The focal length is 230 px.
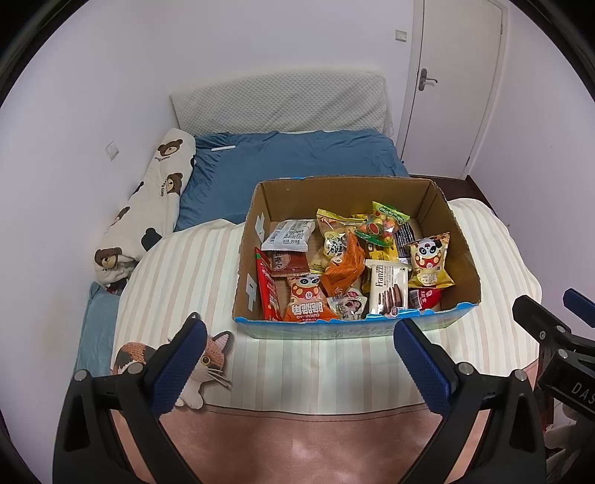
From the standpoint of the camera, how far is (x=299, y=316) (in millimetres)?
323

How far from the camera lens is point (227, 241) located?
1.385 feet

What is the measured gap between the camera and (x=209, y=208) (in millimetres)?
1018

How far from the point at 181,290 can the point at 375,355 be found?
36.0cm

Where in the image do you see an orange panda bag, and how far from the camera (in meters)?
[307,302], 0.322 meters

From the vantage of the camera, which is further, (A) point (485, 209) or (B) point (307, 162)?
(B) point (307, 162)

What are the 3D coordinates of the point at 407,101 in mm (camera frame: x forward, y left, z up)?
(1286, -794, 1123)

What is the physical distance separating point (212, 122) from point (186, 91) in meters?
0.316

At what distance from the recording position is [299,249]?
36.9 cm

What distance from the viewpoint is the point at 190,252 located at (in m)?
0.424

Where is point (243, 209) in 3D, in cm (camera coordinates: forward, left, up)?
(99.7, 25.6, 19.4)

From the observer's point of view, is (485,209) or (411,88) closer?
(485,209)

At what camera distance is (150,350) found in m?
0.324

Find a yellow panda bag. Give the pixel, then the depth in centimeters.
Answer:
(430,261), 32.2 centimeters

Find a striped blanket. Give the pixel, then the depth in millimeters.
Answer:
(185,276), 404 millimeters

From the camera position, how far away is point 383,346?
1.032ft

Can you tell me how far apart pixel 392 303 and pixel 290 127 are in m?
1.472

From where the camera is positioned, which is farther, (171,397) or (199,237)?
(199,237)

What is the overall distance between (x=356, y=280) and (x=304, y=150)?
1.106 metres

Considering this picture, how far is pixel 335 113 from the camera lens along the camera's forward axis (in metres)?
1.347
